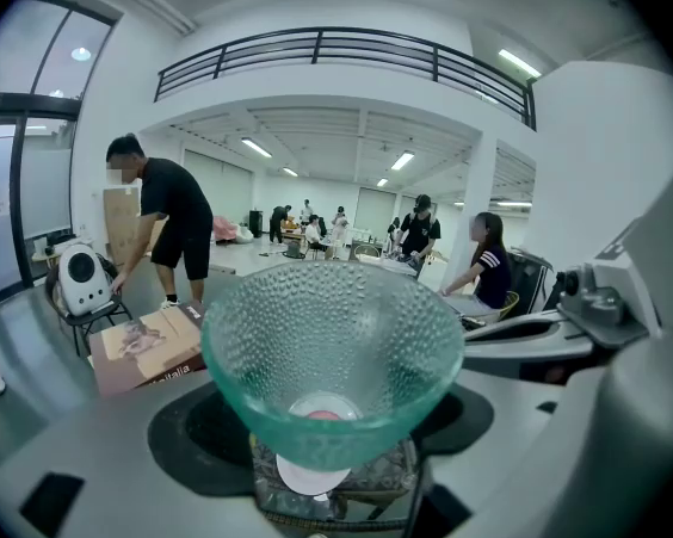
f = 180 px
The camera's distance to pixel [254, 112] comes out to 2.34 m.
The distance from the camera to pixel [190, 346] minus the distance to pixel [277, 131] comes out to -2.87 m.
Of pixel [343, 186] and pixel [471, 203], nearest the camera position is pixel [471, 203].
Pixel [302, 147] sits 3.83 m from the camera.
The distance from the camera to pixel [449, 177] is 4.00 m.
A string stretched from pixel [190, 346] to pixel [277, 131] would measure 4.23 m.
